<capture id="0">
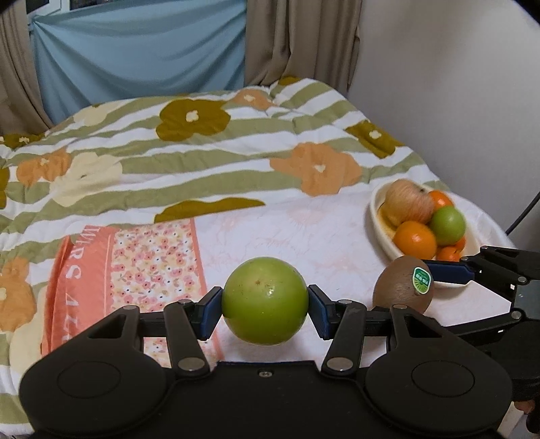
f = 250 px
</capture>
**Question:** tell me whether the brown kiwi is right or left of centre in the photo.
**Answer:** Right

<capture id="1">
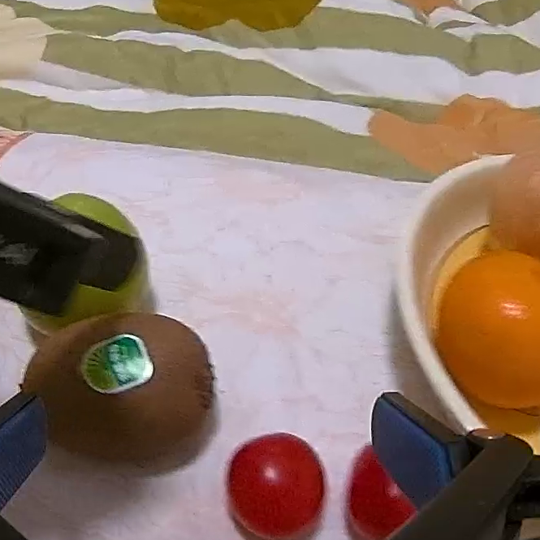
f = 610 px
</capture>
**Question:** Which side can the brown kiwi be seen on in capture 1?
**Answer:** Left

